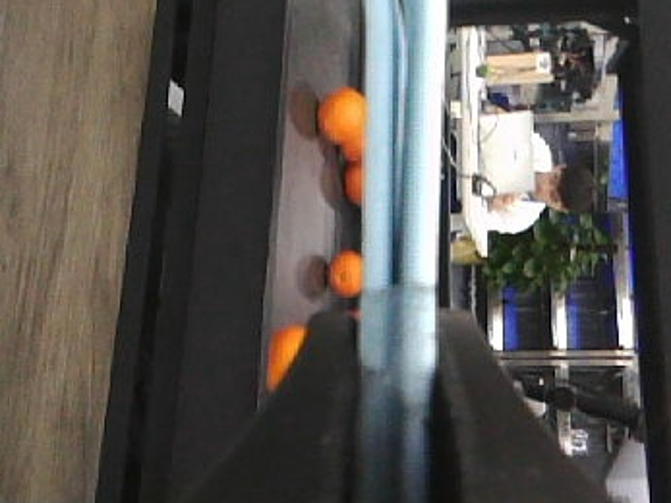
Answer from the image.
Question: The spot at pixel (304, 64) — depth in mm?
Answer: Approximately 1522 mm.

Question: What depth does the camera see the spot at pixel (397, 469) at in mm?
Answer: Roughly 100 mm from the viewpoint.

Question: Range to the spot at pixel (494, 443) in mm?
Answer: 89 mm or so.

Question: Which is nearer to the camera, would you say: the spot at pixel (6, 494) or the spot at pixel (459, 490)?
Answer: That would be the spot at pixel (459, 490).

